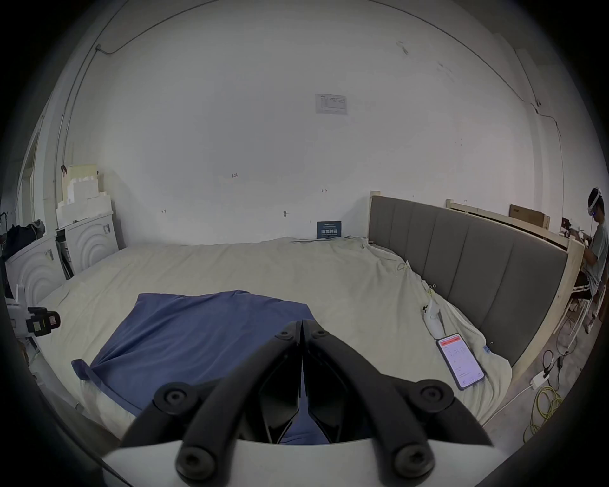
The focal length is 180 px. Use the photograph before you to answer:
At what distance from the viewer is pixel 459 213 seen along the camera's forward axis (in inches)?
16.80

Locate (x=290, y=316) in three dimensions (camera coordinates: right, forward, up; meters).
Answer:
(-0.040, 0.467, -0.198)

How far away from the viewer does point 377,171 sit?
1179 millimetres

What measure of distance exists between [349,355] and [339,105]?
1.41 metres

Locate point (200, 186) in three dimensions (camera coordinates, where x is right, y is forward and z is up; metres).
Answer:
(-0.745, 1.110, 0.413)

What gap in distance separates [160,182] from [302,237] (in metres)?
1.21

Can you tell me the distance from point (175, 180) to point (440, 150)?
7.115ft

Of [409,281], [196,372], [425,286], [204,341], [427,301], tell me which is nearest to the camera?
[196,372]

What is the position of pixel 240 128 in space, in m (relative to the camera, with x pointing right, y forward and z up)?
(-0.437, 1.016, 0.786)

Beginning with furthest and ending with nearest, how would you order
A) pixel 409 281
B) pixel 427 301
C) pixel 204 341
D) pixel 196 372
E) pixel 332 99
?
pixel 332 99, pixel 409 281, pixel 427 301, pixel 204 341, pixel 196 372

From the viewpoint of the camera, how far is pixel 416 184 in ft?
4.02

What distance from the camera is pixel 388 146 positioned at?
1.12 m

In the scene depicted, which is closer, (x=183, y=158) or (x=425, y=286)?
(x=425, y=286)

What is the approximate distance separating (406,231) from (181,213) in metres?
1.47

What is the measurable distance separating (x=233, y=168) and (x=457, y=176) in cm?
192.6

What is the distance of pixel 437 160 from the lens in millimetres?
1165

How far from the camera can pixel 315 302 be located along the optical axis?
55.1cm

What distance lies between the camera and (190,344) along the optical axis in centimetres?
35.9

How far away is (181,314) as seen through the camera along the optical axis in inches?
17.84

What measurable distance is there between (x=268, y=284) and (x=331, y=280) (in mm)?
240

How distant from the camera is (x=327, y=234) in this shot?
1290 mm

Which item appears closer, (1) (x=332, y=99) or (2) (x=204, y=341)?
(2) (x=204, y=341)

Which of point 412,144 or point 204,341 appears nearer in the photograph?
point 204,341
